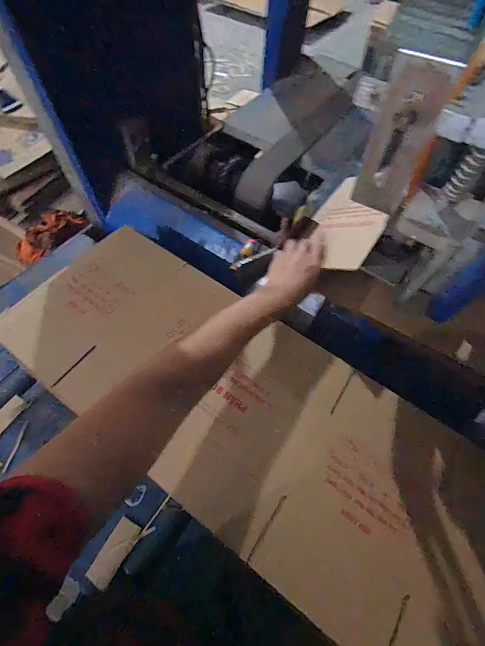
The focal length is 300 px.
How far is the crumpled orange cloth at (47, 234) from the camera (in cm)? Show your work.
Opposite edges: (18, 260), (84, 213)
Actual size ≈ 31.8 cm
Size in the image = √((84 − 18)² + (260 − 213)²) = 81 px
Distance from the camera = focal length × actual size / size in the image = 300 × 31.8 / 81 = 117.8 cm
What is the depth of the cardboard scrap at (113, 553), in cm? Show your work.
Opposite edges: (133, 522), (92, 585)
Actual size ≈ 11.0 cm
Size in the image = √((133 − 92)² + (585 − 522)²) = 75 px
Distance from the camera = focal length × actual size / size in the image = 300 × 11.0 / 75 = 44.0 cm
